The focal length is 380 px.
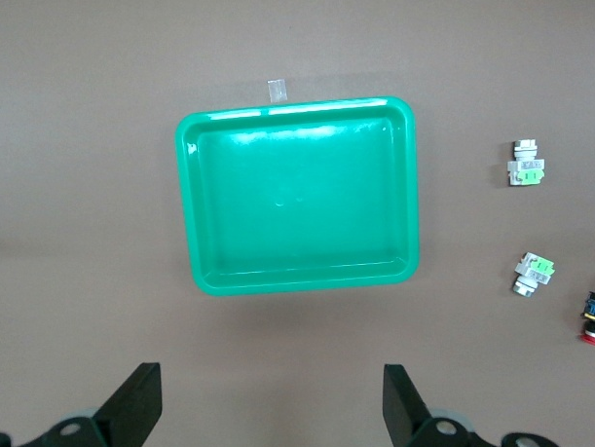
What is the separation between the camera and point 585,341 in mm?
594

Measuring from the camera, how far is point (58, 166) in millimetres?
558

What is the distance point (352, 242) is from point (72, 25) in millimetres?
499

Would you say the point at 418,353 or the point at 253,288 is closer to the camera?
the point at 253,288

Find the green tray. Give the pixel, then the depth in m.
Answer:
(299,202), 0.562 m

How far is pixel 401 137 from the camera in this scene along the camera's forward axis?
52.7 centimetres

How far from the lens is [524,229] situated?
0.563m

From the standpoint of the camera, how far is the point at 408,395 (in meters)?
0.122

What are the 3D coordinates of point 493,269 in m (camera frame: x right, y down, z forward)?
(0.300, 0.070, 0.575)

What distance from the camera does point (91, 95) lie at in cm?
53.8

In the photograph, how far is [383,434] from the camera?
2.078ft

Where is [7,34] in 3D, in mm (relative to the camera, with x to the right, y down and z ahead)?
(-402, -262, 525)

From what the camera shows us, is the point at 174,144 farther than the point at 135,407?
Yes

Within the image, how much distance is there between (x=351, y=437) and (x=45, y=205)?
62.2 cm

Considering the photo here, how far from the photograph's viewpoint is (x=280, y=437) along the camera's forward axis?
0.639 metres

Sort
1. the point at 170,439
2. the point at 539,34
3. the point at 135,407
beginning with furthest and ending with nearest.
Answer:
the point at 170,439 → the point at 539,34 → the point at 135,407

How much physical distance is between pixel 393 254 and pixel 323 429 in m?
0.328

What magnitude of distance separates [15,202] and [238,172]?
1.134 feet
